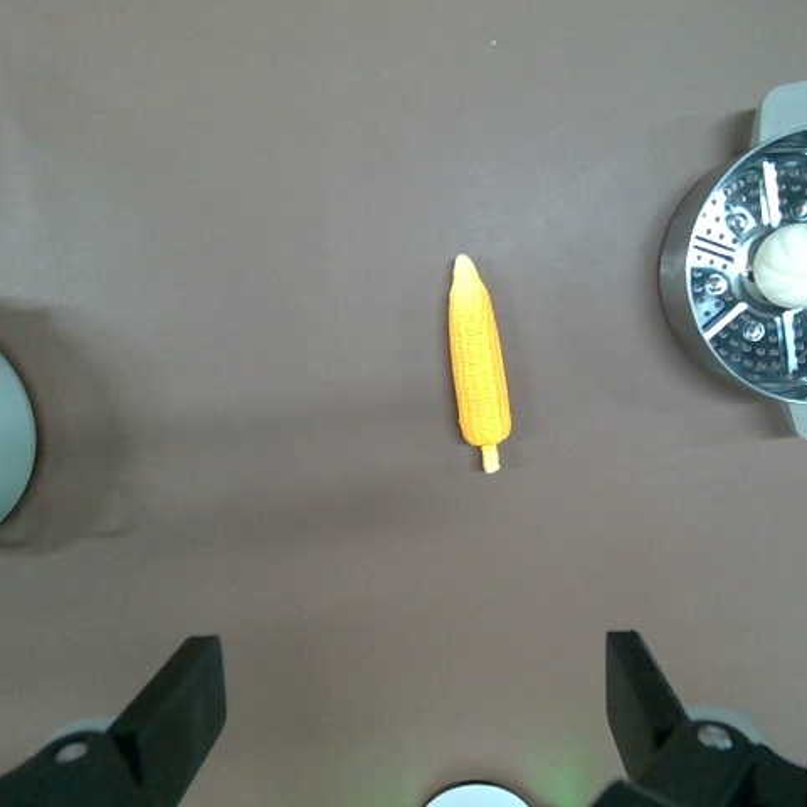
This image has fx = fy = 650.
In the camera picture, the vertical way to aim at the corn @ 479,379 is up.
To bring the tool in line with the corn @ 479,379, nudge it right.
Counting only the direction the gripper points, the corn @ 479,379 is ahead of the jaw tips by 0.446 meters.
